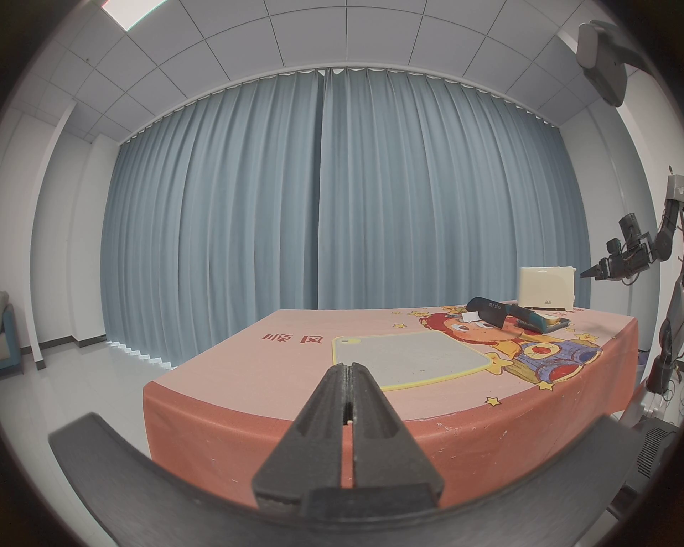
The range from the camera to point (344, 194) is 120 centimeters.
The range from the camera to point (346, 281) is 120 centimeters.
The range from the camera to point (385, 137) is 120 centimeters.
The range from the camera to point (239, 133) is 122 centimeters.
The range from the camera to point (368, 117) is 120 centimeters.
The range from the camera to point (398, 211) is 120 centimeters.
The camera sees point (421, 273) at a depth of 118 centimeters.
Straight-line distance, point (421, 273) to point (398, 211): 45 centimeters.
